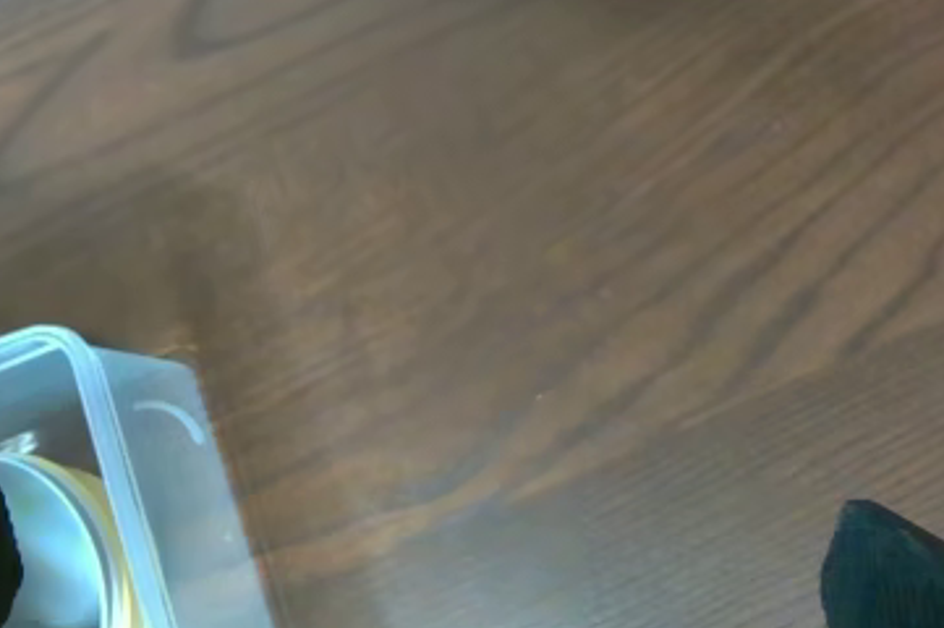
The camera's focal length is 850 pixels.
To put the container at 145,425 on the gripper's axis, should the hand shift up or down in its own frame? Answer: down
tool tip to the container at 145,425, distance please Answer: 29.4 centimetres
